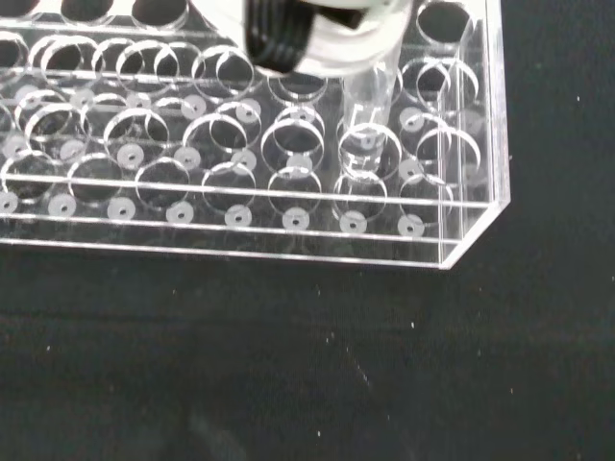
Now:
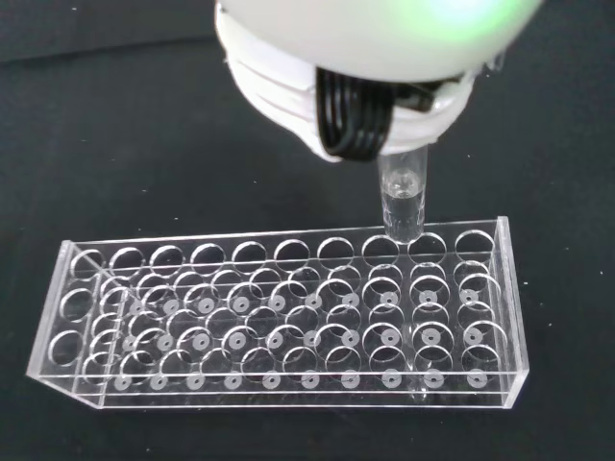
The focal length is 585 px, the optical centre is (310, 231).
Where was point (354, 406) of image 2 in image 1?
[240, 254]
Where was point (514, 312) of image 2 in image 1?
[500, 113]
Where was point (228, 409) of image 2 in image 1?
[52, 246]
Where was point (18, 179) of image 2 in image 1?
out of view
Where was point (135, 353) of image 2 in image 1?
out of view
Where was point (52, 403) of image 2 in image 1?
out of view
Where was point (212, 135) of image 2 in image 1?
out of view
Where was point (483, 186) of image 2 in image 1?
out of view
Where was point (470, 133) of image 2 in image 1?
out of view
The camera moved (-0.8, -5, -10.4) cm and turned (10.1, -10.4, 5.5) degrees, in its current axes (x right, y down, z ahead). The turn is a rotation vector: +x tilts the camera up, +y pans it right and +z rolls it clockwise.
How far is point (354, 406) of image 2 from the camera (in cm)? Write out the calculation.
In image 1: (240, 254)
Lens distortion: small
Without the rotation = (240, 254) rotated by (-10.1, 10.4, -5.5) degrees = (354, 360)
Shift in y = 360 - 406 = -46 px
Pixels from centre = 360 - 231 = 129 px
Depth = (focal length · move down - pixels from centre · move ahead) / shift = (585 · (-5) - 129 · (-10.4)) / (-46) = (-2925 - (-1341.6)) / (-46) = -1583.4 / (-46) = 34.4 cm
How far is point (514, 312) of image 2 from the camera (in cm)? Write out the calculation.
In image 1: (500, 113)
Lens distortion: small
Without the rotation = (500, 113) rotated by (-10.1, 10.4, -5.5) degrees = (612, 189)
Shift in y = 189 - 312 = -123 px
Pixels from centre = 189 - 231 = -42 px
Depth = (focal length · move down - pixels from centre · move ahead) / shift = (585 · (-5) - (-42) · (-10.4)) / (-123) = (-2925 - 436.8) / (-123) = -3361.8 / (-123) = 27.3 cm
